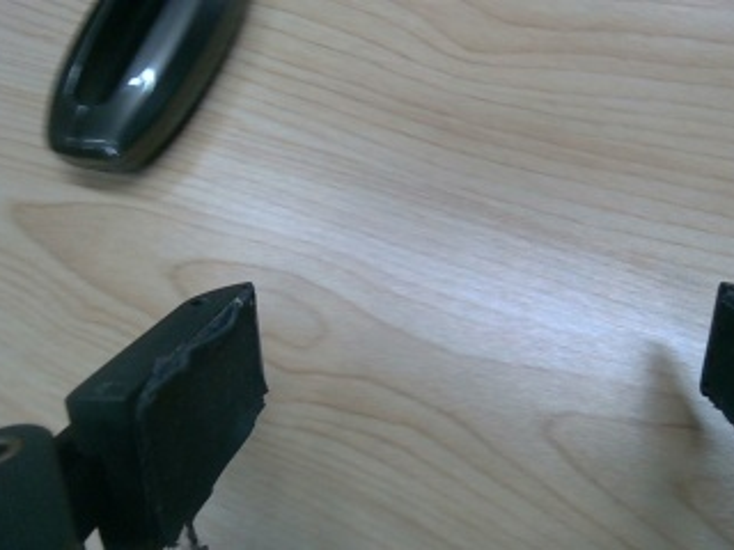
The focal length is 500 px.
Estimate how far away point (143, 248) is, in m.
0.13
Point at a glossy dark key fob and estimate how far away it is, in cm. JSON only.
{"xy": [145, 56], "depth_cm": 13.7}
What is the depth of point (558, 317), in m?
0.12
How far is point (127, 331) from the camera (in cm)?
12.5
